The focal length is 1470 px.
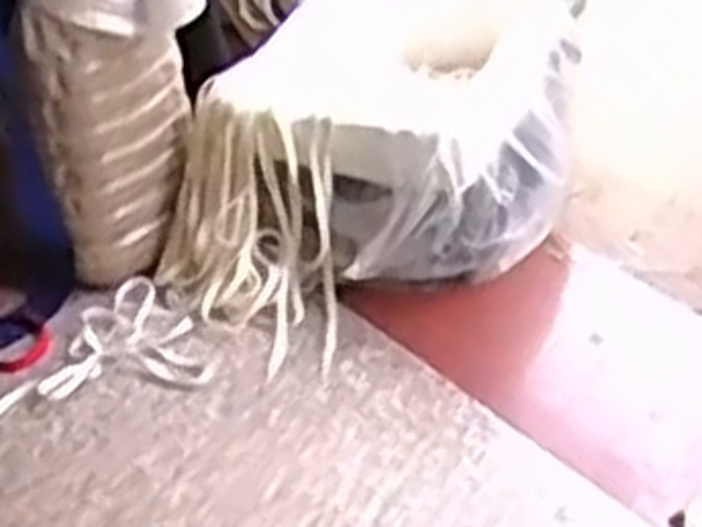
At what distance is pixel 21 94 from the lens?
1.32 meters

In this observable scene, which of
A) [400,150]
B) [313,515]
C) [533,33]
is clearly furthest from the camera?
[533,33]

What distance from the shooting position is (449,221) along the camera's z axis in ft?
4.30

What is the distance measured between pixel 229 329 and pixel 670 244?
0.45m

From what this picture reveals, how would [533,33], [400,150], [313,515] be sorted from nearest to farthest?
[313,515]
[400,150]
[533,33]

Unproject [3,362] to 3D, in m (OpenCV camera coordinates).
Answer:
(-0.320, 0.091, 1.367)

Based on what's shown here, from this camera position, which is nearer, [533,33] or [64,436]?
[64,436]

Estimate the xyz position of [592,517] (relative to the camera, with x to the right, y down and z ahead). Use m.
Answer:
(0.186, 0.196, 1.130)

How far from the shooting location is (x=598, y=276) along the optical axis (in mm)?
1382

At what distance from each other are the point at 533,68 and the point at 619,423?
0.47 metres

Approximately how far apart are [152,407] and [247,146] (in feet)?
0.85

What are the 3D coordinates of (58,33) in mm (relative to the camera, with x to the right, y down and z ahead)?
(-258, -202, 1300)

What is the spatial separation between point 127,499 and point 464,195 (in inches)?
15.30

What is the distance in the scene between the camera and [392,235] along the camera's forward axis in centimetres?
133.7

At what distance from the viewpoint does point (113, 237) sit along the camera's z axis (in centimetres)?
143.2

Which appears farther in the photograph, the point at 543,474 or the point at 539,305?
the point at 539,305

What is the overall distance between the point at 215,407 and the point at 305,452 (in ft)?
0.36

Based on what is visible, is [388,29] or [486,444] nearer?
[486,444]

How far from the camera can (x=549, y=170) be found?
1401 millimetres

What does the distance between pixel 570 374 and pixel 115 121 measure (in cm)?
48.4

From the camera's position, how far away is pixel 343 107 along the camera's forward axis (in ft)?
5.39

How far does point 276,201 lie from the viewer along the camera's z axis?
4.562 feet

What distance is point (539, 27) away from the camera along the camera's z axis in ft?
4.98
